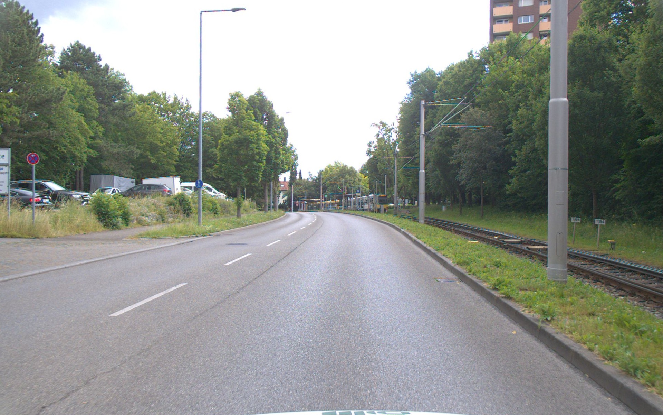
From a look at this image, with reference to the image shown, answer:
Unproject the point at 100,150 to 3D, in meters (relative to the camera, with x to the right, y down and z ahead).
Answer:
(-27.10, -5.80, 63.91)

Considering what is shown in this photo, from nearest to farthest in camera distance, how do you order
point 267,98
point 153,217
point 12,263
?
point 12,263, point 153,217, point 267,98

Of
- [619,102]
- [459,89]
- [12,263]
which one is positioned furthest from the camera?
[459,89]

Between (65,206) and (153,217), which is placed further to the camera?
(153,217)

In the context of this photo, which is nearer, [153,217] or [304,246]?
[304,246]

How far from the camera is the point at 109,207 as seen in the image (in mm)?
26118

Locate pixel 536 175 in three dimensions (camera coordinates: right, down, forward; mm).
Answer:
(14092, -1928, 39460)

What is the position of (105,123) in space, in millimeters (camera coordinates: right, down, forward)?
(-25309, -8377, 60915)

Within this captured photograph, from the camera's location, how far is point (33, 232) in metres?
20.3

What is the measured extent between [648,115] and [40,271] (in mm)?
19084

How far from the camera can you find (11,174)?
21520 millimetres

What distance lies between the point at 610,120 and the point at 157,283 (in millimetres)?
24091

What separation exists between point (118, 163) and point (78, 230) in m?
48.6

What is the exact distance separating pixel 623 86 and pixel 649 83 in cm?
812

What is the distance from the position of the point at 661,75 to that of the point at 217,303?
16.4 meters

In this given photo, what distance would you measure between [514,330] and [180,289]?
224 inches

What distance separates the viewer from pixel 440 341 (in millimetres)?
6270

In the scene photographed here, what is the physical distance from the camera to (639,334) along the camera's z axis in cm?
579

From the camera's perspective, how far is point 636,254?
1695 centimetres

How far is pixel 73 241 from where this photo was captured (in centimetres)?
2044

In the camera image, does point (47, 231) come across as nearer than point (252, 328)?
No

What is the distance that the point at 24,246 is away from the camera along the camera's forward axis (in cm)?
1822

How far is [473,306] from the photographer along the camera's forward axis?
8359mm
